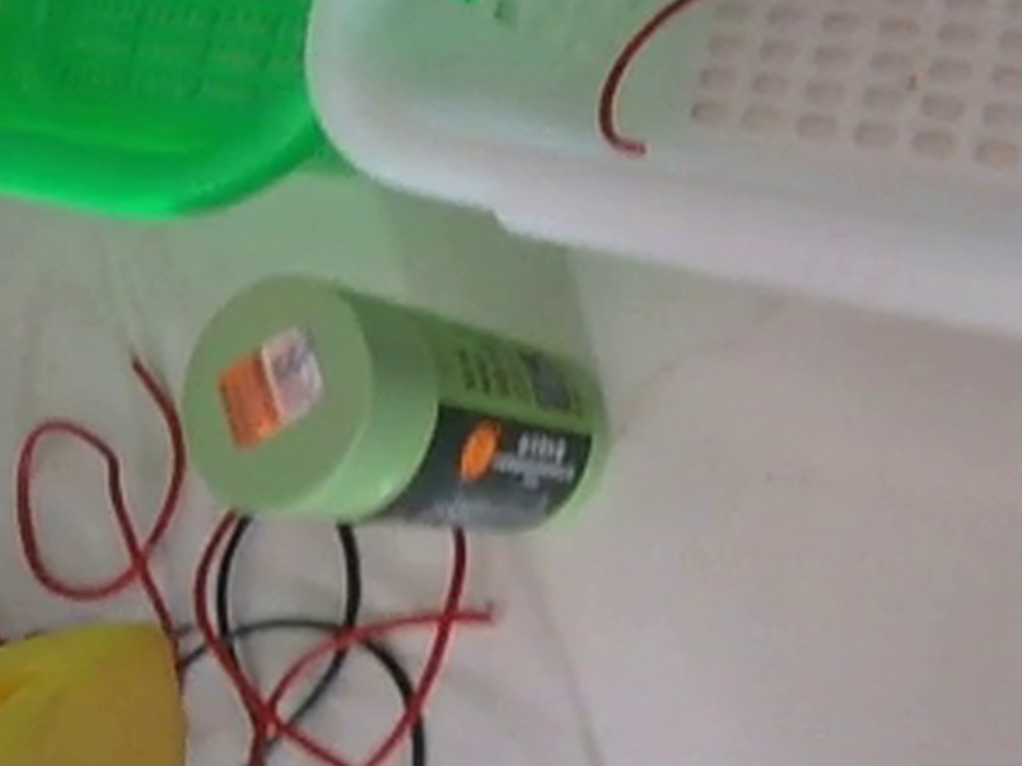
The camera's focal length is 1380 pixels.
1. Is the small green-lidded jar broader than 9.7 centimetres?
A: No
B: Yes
A
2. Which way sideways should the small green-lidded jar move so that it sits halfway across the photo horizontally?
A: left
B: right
B
